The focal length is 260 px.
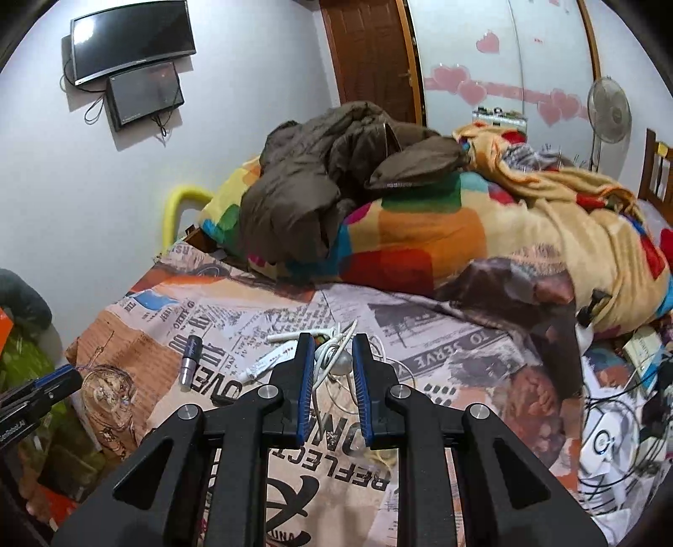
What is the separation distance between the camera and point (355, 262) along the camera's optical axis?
18.23 inches

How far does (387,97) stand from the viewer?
2.078m

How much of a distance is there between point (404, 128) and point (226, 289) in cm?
50.1

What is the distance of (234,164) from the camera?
147.0 centimetres

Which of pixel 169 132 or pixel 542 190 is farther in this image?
pixel 169 132

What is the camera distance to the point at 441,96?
1.401 m

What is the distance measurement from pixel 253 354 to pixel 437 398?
248mm

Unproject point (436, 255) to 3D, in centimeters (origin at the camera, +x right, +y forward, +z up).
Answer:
(17.4, 39.2, 3.7)

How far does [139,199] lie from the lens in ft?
3.196

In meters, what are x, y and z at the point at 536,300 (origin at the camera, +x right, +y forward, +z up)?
(0.316, 0.299, -0.034)

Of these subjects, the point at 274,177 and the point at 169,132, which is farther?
the point at 169,132

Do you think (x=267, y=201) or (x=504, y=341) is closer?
(x=504, y=341)

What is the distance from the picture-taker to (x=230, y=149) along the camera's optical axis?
141.3cm

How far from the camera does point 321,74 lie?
2057 mm

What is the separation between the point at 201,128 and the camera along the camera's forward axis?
3.862 ft

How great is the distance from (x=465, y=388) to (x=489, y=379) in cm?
3.3

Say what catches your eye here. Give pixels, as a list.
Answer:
- white cable (332, 353)

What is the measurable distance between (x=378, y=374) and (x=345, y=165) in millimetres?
460
